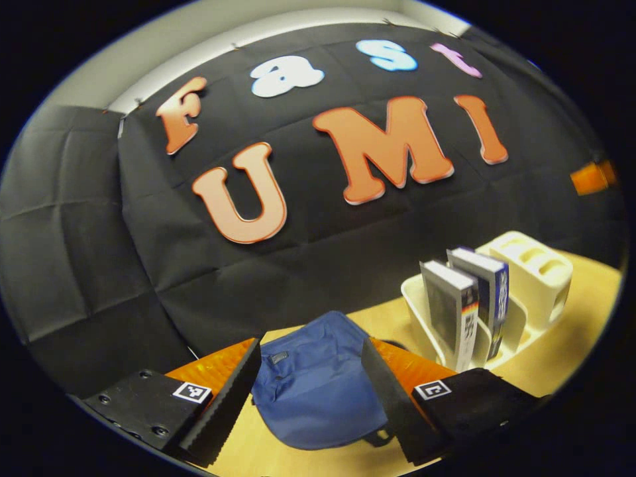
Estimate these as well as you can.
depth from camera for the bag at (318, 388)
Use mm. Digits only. 318
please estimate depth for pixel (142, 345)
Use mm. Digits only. 486
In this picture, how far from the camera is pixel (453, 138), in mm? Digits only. 482
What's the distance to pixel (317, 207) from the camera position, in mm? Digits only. 623
